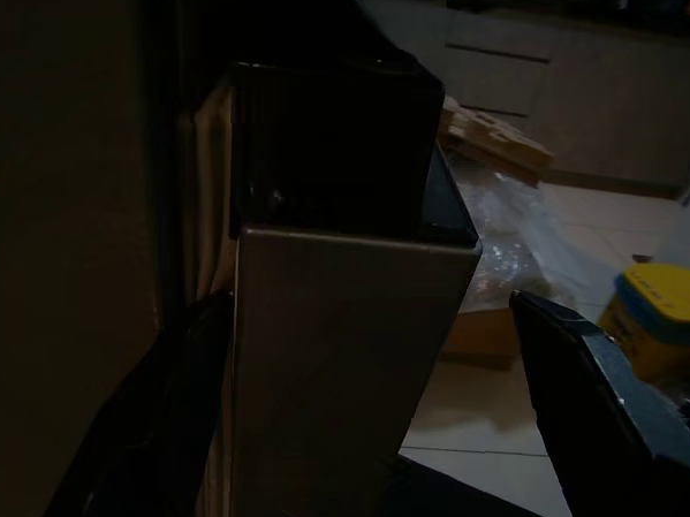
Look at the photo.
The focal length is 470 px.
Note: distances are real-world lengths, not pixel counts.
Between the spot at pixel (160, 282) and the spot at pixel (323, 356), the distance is 0.037 metres.
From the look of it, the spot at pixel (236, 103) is 0.071 metres from the camera.
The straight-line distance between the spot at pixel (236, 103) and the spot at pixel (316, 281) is 0.033 metres.
